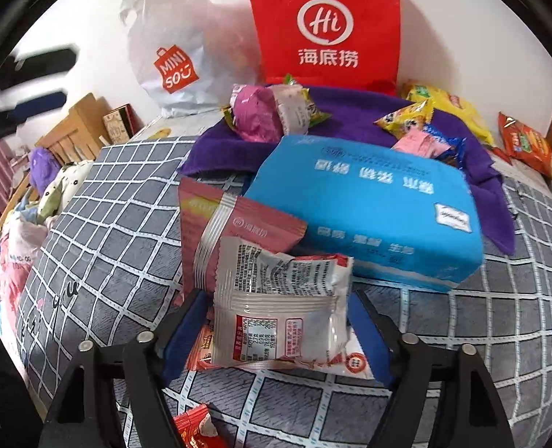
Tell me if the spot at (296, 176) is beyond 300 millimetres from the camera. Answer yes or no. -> No
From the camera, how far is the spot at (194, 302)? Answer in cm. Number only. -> 9.0
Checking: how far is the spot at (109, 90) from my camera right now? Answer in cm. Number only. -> 54.1
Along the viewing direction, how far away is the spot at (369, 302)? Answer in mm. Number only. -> 91
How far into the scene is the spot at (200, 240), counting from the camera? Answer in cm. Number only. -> 11.3
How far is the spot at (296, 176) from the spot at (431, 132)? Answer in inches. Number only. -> 7.2
